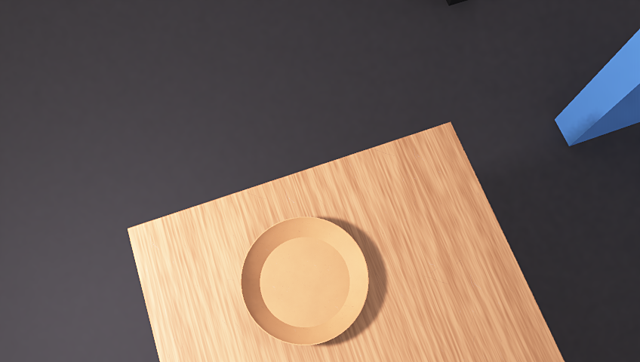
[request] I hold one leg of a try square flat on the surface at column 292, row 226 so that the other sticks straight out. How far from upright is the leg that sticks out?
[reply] ~44 degrees
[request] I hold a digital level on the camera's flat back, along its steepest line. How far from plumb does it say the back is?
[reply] ~71 degrees
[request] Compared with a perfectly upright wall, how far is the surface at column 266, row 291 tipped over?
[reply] ~90 degrees
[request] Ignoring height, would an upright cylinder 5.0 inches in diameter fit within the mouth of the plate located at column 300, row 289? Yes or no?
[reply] yes
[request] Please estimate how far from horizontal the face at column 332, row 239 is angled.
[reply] ~41 degrees
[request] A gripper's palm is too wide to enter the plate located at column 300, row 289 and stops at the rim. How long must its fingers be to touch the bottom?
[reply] ~1.3 inches
